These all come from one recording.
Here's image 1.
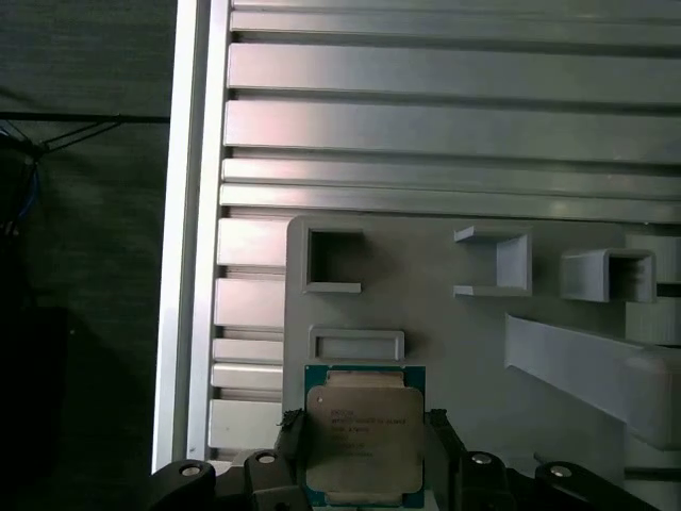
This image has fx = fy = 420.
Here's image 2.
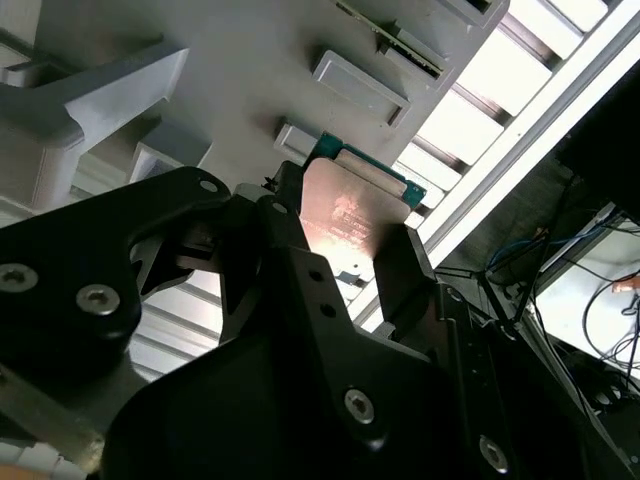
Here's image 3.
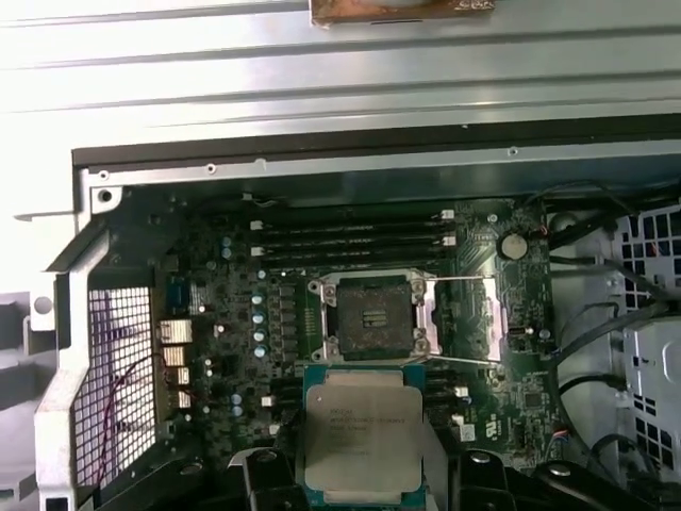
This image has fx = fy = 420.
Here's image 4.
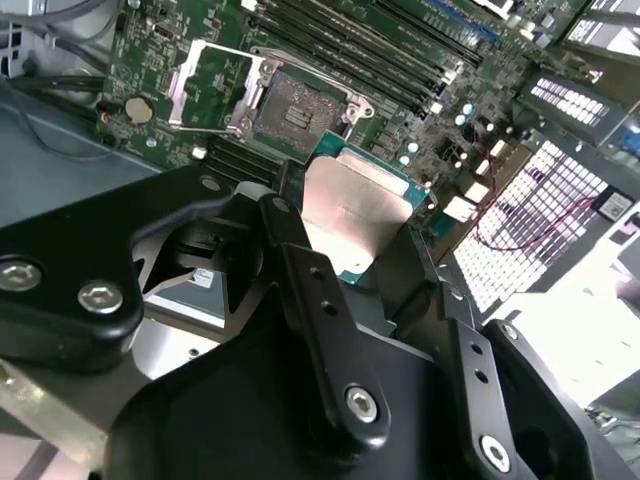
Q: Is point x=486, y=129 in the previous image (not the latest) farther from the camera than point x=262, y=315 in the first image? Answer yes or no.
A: no
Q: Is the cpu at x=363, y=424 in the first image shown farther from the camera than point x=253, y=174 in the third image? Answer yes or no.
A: no
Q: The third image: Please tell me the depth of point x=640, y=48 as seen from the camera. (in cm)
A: 36.1 centimeters
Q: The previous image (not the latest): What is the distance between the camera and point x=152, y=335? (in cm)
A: 30.3 centimeters
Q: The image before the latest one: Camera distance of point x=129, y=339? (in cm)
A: 27.2 centimeters
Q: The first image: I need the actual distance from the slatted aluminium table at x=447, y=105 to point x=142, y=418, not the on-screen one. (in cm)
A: 113.6 centimeters
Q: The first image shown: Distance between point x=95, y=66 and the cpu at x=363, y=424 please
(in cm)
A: 136.0 centimeters
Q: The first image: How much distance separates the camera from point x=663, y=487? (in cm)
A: 26.7 centimeters
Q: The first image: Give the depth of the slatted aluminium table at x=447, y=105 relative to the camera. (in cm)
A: 28.1 centimeters
